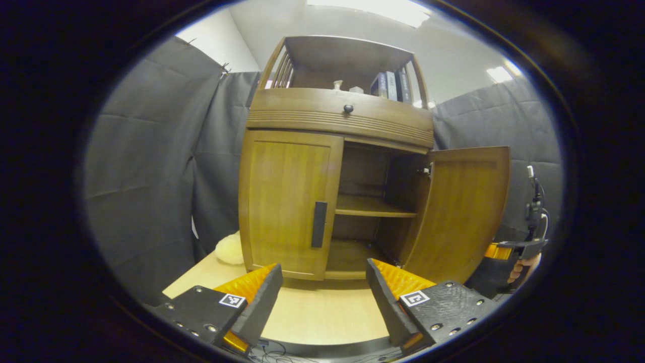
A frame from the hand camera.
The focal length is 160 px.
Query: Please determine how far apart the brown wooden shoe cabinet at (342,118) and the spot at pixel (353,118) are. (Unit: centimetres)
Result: 2.5
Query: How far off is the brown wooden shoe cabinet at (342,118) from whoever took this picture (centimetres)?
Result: 30.9
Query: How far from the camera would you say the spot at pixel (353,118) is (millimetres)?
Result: 311
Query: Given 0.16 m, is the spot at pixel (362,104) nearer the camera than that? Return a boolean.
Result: false
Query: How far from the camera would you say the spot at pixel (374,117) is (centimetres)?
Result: 31.3
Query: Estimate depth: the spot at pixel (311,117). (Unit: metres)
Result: 0.302
